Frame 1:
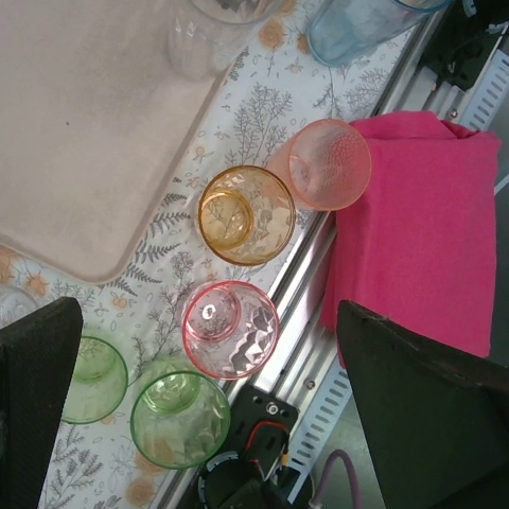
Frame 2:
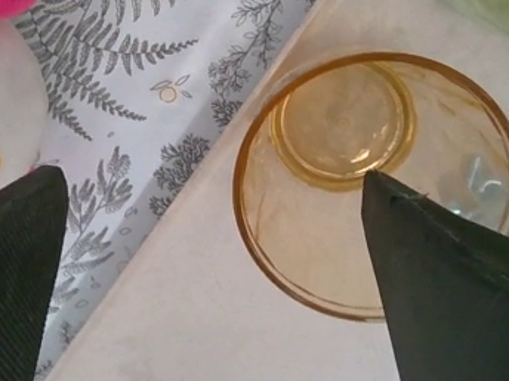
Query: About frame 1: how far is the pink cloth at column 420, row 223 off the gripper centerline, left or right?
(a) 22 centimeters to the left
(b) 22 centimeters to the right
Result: b
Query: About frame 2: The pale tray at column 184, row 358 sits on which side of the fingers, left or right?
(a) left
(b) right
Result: a
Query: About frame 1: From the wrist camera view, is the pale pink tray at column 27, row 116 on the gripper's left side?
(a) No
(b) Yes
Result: b
